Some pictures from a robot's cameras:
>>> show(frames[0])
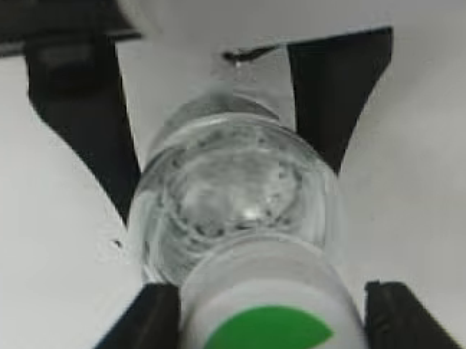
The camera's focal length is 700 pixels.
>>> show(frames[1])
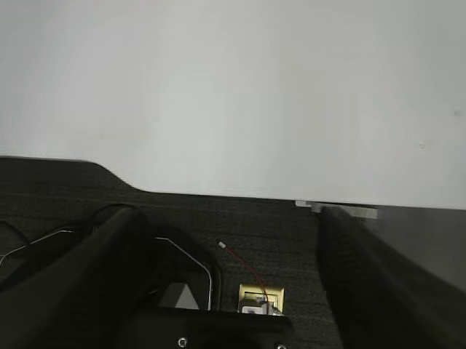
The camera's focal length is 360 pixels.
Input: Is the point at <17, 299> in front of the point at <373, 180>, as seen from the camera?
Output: Yes.
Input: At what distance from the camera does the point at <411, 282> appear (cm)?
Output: 7.6
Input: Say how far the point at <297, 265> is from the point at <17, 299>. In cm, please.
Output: 90.9
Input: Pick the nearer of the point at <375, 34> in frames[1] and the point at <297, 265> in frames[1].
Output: point at <375, 34> in frames[1]
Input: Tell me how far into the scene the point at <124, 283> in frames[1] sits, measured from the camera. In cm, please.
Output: 10.4
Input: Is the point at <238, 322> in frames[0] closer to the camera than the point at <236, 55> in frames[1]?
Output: Yes.
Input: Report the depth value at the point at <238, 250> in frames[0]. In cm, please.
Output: 12.3
